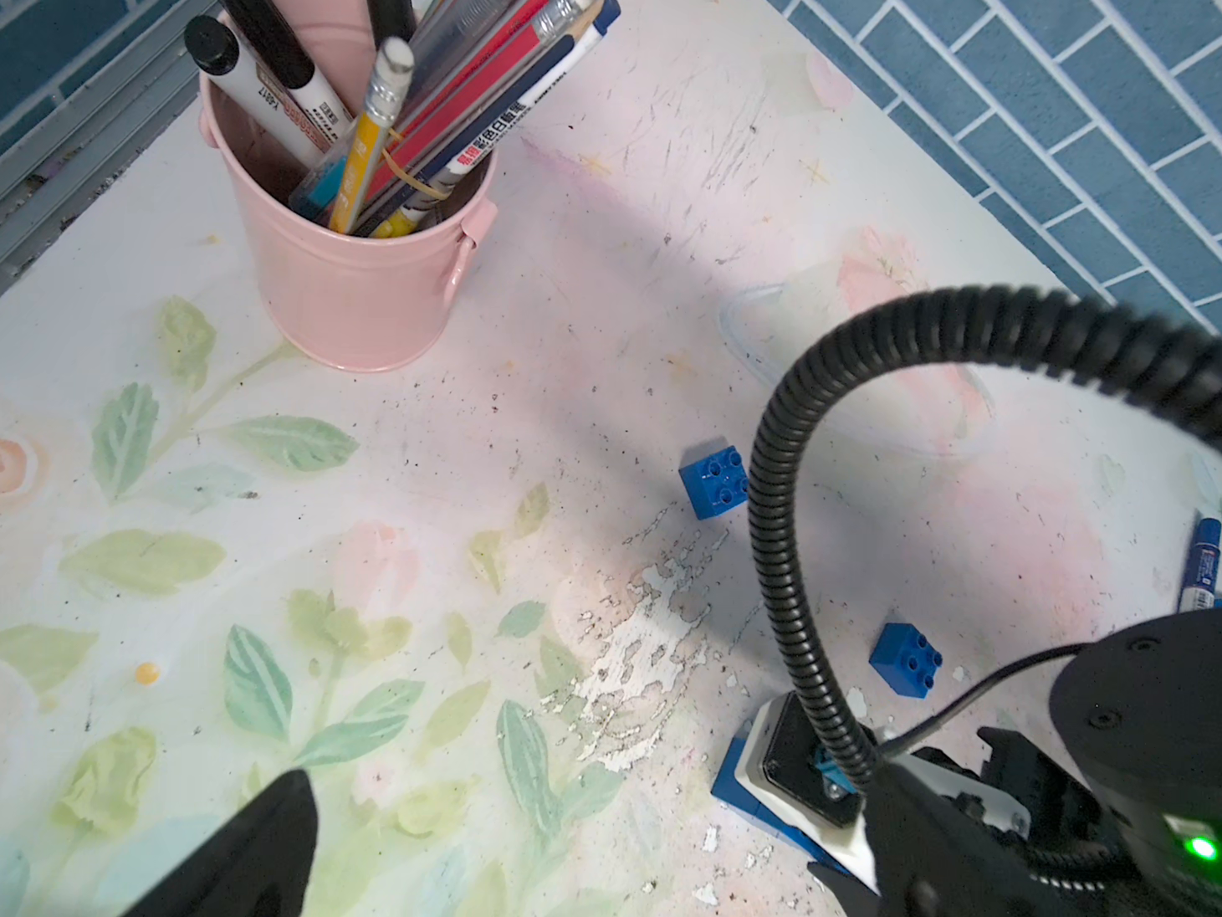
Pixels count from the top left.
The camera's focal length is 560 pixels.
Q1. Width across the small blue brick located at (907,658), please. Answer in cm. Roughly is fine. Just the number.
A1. 4

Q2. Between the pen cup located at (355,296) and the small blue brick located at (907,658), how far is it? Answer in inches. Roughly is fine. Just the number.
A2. 15

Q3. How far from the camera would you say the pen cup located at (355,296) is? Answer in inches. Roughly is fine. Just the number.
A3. 9

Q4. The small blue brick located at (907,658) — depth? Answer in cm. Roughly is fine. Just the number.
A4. 36

